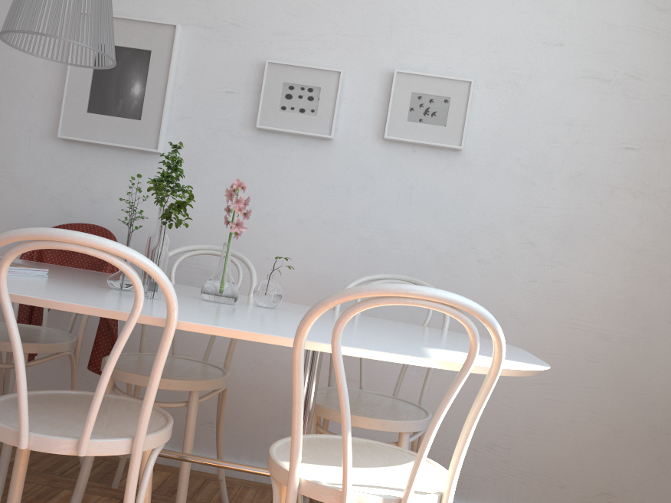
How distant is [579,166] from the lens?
268 centimetres

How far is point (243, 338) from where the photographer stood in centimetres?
136

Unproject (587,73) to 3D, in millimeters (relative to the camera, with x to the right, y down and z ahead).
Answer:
(984, -694, 2683)

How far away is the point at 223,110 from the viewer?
2.78m

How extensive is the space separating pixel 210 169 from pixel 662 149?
1785mm

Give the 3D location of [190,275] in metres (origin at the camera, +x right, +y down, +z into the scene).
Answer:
(-0.59, 0.10, 2.77)

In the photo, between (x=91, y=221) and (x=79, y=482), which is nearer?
(x=79, y=482)

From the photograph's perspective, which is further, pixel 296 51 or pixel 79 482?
pixel 296 51

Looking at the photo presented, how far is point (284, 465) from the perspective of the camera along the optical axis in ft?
4.42

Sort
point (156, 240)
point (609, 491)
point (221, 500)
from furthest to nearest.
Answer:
1. point (609, 491)
2. point (221, 500)
3. point (156, 240)

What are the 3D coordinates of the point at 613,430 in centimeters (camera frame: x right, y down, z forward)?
(109, 70, 265)

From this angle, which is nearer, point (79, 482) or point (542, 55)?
point (79, 482)

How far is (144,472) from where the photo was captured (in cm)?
141

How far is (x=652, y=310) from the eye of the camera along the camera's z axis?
2.65 metres

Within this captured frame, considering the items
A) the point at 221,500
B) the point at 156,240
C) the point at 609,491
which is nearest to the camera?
the point at 156,240

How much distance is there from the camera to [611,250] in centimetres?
267

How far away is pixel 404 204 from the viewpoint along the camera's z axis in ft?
8.93

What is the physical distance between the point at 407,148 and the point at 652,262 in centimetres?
105

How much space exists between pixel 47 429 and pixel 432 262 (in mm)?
1694

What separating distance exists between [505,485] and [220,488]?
3.70 ft

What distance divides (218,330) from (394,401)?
101 cm

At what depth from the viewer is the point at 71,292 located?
61.1 inches

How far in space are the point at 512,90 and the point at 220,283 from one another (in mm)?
1509
